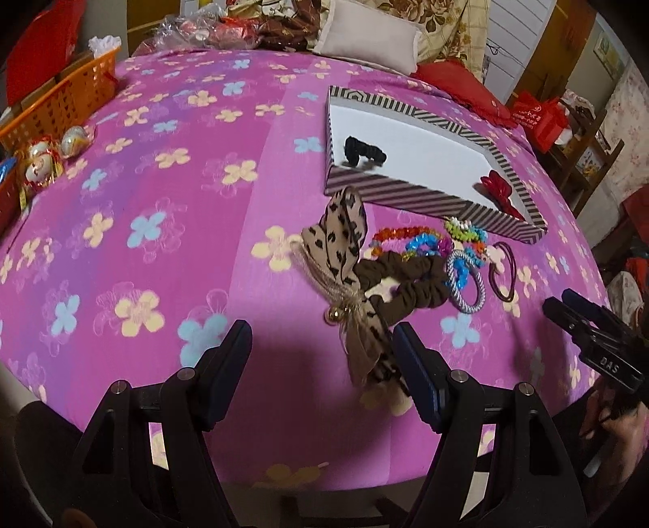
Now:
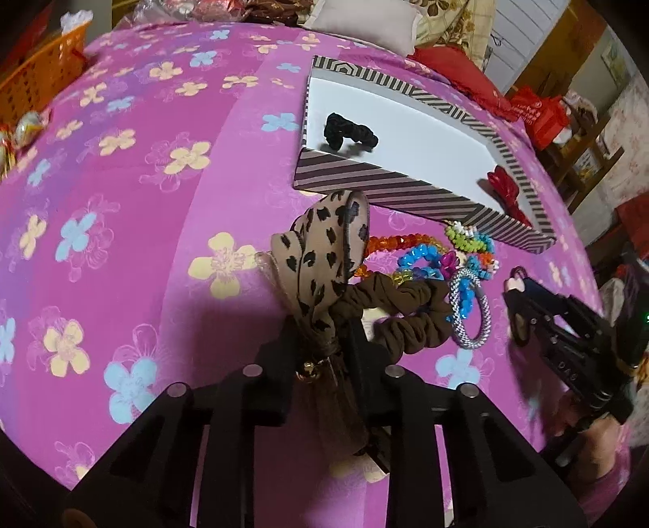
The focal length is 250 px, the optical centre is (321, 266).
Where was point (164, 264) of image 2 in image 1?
[231, 247]
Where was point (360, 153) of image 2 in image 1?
[373, 167]
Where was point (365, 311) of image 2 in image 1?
[382, 279]
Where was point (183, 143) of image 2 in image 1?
[234, 161]
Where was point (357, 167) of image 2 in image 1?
[371, 178]
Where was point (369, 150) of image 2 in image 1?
[380, 165]
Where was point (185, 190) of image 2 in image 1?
[241, 196]
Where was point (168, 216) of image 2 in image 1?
[231, 214]
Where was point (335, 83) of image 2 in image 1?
[349, 108]
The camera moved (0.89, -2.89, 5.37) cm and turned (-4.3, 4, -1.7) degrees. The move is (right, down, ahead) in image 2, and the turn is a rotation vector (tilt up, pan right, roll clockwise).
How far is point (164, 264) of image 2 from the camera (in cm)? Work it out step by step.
In image 1: (231, 247)
Lens distortion: too large to triangulate
Depth by eye ≈ 12.4 cm
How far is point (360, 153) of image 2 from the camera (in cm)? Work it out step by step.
In image 1: (373, 167)
Lens distortion: too large to triangulate
Depth by eye ≈ 20.8 cm
